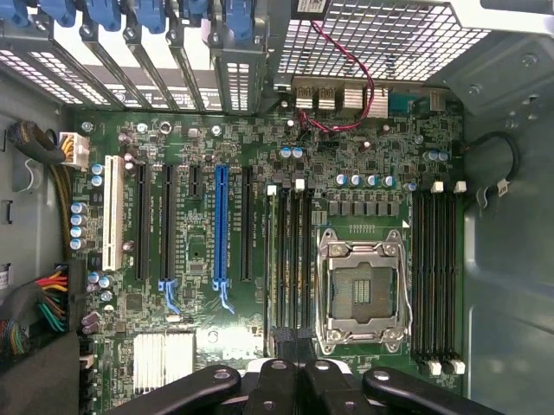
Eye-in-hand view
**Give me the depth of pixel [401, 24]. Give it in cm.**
18.0 cm

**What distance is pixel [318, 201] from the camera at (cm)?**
28.3 cm

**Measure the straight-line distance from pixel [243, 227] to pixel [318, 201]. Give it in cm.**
6.6 cm

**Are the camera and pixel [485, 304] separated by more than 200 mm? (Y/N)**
Y

